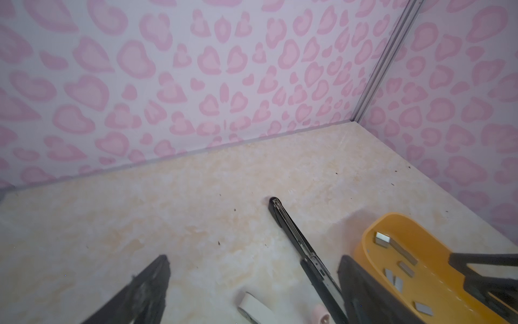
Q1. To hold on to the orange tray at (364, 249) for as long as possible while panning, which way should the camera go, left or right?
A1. Right

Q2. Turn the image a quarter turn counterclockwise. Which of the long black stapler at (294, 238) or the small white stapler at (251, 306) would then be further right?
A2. The small white stapler

